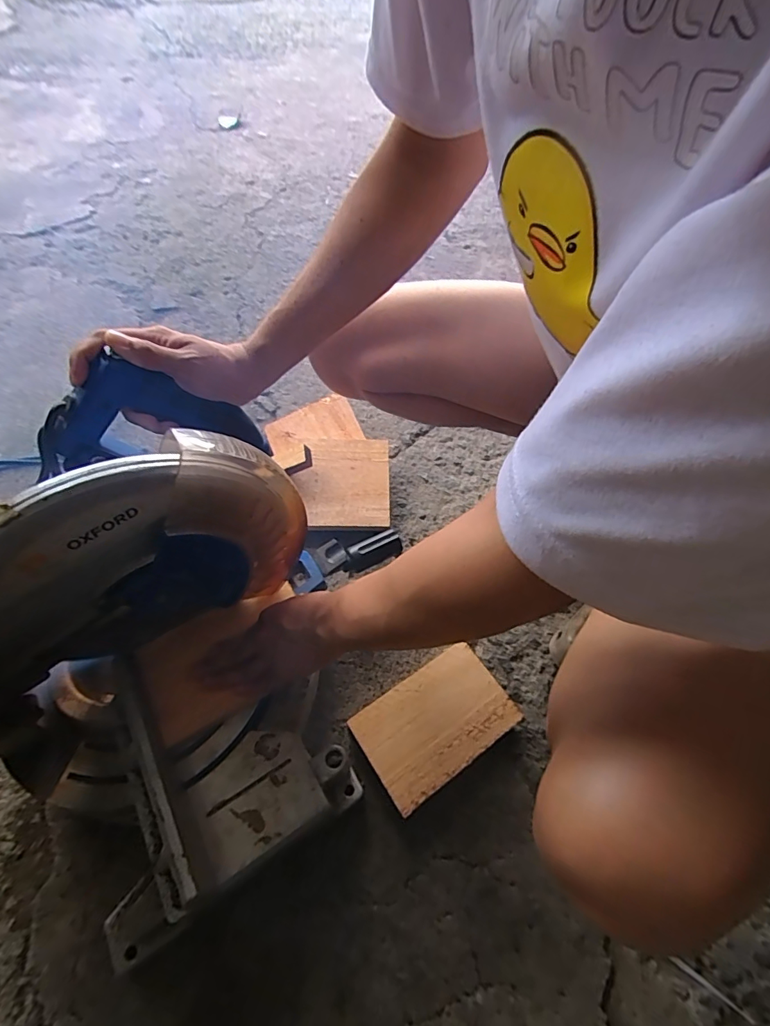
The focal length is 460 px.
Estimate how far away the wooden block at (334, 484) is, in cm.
69.2
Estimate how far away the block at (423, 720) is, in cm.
53.6
